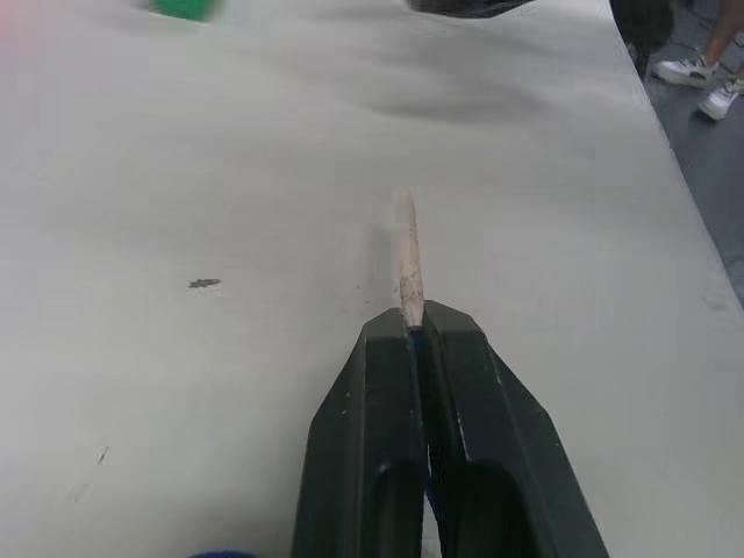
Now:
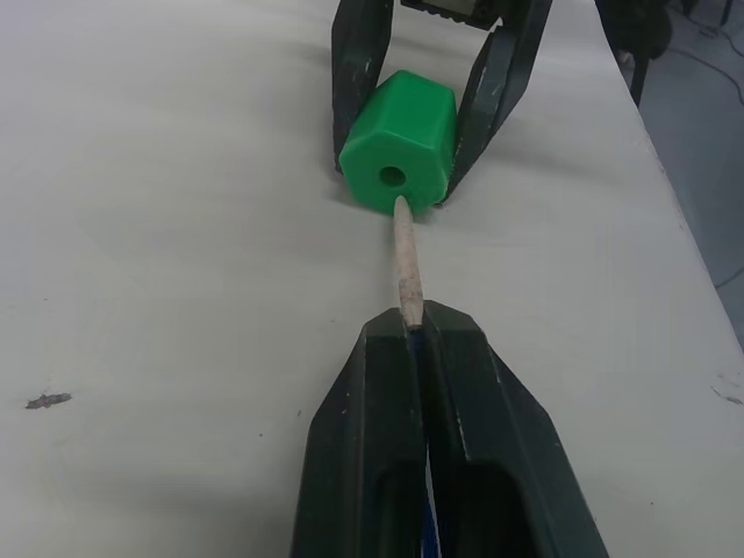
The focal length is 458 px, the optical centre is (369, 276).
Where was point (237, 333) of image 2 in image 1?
[333, 244]
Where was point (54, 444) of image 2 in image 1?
[203, 320]
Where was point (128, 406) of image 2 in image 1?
[255, 295]
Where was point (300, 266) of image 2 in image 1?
[376, 198]
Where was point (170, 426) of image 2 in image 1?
[290, 309]
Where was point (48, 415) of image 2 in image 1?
[195, 300]
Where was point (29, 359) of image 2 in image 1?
[172, 260]
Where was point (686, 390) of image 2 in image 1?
[693, 300]
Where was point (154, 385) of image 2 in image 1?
[273, 281]
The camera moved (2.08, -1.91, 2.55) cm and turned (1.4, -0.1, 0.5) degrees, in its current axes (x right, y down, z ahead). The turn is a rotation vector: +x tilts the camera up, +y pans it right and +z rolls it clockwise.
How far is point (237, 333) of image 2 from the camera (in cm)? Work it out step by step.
Match in image 1: (333, 244)
Lens distortion: small
With the camera's turn undone = (333, 244) rotated by (-1.4, 0.1, -0.5) degrees = (334, 256)
Parallax in x = 334 - 237 = 97 px
Pixels from centre = 334 - 369 = -35 px
Depth = (focal length * move right - pixels from centre * move ahead) / parallax = (458 * 2.08 - (-35) * 2.55) / 97 = (952.64 - (-89.25)) / 97 = 1041.89 / 97 = 10.7 cm
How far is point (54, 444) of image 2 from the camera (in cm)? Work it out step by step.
Match in image 1: (203, 320)
Lens distortion: small
With the camera's turn undone = (203, 320) rotated by (-1.4, 0.1, -0.5) degrees = (204, 333)
Parallax in x = 204 - 54 = 150 px
Pixels from centre = 204 - 369 = -165 px
Depth = (focal length * move right - pixels from centre * move ahead) / parallax = (458 * 2.08 - (-165) * 2.55) / 150 = (952.64 - (-420.75)) / 150 = 1373.39 / 150 = 9.2 cm
